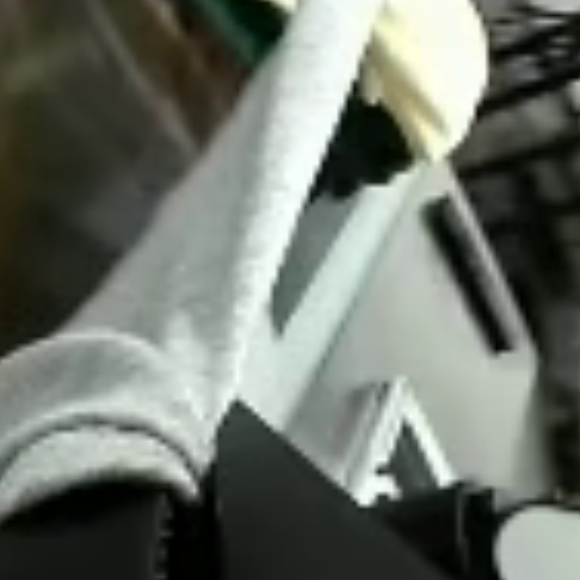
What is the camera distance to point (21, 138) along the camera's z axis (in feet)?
2.34

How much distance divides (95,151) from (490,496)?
29.0 centimetres

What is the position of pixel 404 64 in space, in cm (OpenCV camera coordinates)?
(7.7, -15.2, 100.0)

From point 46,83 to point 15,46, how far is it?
2.7cm

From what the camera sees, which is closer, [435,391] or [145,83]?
[145,83]

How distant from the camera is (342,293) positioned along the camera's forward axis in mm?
1006

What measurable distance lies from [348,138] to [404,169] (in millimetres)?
45

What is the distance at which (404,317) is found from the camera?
3.659ft

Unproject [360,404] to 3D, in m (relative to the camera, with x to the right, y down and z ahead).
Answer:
(0.047, 0.075, 0.994)

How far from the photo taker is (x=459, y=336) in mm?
1218

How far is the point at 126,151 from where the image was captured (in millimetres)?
809

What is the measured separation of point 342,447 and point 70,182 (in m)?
0.29

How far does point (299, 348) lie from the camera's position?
0.92 meters

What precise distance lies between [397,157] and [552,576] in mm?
356

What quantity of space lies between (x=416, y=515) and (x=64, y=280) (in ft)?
0.84

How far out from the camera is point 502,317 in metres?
1.29

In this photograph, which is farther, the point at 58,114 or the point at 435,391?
the point at 435,391

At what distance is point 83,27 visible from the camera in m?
0.80

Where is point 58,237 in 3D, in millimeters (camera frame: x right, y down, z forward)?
(-113, -26, 720)

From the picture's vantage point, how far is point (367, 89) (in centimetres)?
101.8
